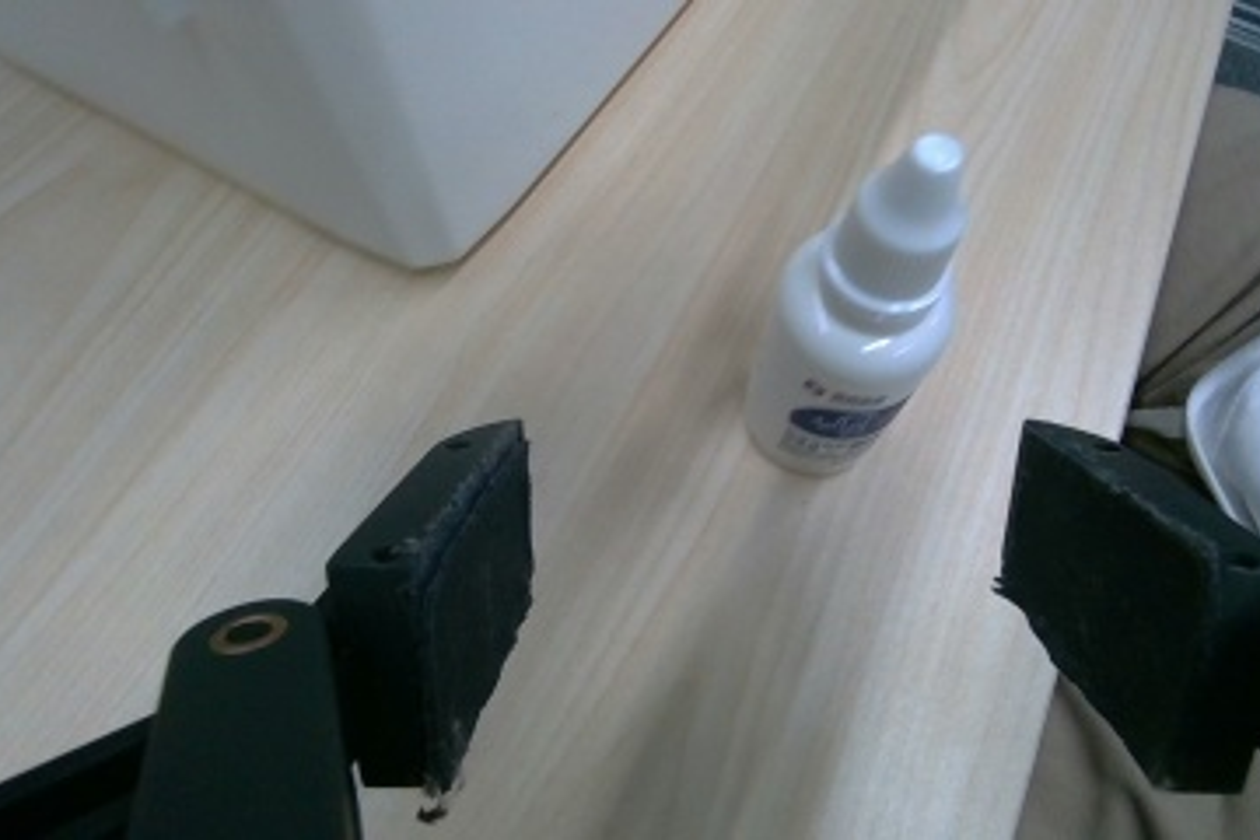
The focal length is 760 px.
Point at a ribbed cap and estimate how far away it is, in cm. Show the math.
Location: (897, 236)
Edge pixels: (862, 289), (960, 143)
Size in the image = √((960 - 862)² + (289 - 143)²) = 176 px
Actual size ≈ 2.4 cm
Depth = focal length × actual size / size in the image = 760 × 2.4 / 176 = 10.4 cm
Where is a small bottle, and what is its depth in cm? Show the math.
Location: (855, 341)
Edge pixels: (784, 275), (950, 329)
Size in the image = √((950 - 784)² + (329 - 275)²) = 175 px
Actual size ≈ 2.9 cm
Depth = focal length × actual size / size in the image = 760 × 2.9 / 175 = 12.6 cm
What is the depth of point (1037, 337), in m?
0.186
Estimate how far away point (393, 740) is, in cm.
7.0
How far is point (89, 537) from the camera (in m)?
0.153
